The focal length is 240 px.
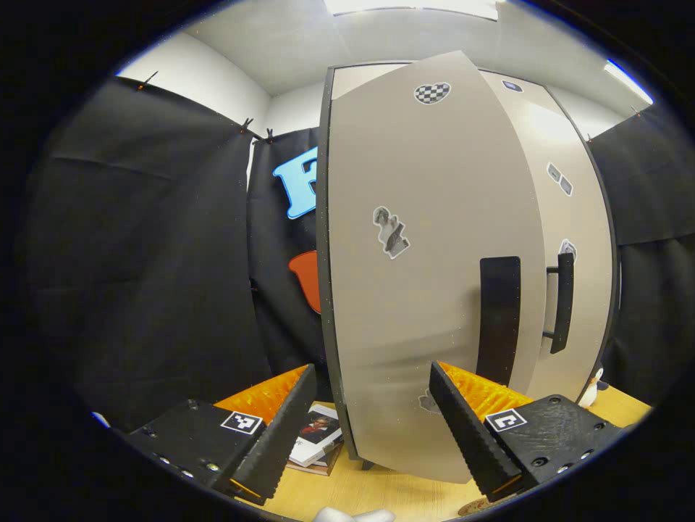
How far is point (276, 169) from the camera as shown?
991mm

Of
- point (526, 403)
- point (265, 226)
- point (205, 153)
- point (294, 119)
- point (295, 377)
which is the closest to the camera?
point (526, 403)

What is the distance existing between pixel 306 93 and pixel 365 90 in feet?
5.568

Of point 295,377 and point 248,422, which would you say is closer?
point 248,422

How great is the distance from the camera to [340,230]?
12.38 inches

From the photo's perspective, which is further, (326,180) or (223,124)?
(223,124)

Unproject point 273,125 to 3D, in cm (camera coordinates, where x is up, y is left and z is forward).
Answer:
(115.3, 60.5, 143.8)

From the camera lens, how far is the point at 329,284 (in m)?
0.327

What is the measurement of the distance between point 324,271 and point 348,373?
0.179m

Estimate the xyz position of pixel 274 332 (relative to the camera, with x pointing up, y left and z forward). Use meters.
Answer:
(-0.369, 0.346, 1.007)

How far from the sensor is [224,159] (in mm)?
788

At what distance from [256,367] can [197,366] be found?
31.6 cm

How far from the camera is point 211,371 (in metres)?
0.670

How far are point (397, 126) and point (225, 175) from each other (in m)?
0.822

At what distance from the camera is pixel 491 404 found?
76mm

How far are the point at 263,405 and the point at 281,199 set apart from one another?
1.017m

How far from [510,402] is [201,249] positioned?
89.5cm

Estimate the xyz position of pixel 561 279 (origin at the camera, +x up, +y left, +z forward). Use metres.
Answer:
(-0.020, -0.214, 0.162)

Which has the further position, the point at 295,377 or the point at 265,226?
the point at 265,226

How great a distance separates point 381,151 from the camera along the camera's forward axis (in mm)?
267

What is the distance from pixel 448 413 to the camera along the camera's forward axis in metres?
0.094

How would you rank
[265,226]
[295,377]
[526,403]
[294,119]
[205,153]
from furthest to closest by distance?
[294,119] > [265,226] > [205,153] > [295,377] > [526,403]

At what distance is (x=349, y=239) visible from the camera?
0.305 metres
